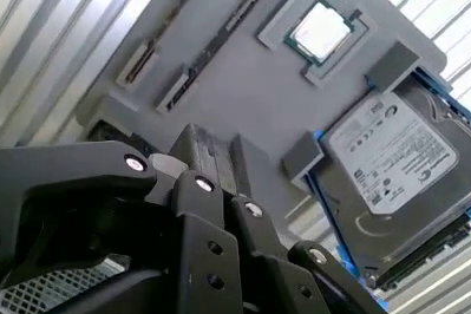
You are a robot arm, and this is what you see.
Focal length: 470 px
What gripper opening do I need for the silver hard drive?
about 101 millimetres
